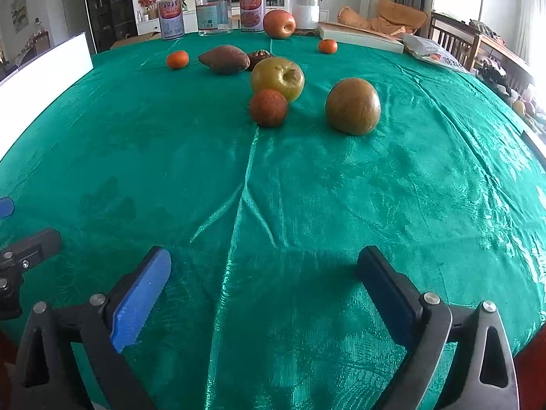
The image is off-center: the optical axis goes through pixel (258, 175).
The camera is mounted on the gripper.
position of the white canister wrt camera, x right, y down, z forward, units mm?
85, -378, 424
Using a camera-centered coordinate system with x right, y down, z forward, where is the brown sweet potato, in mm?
-50, -151, 266
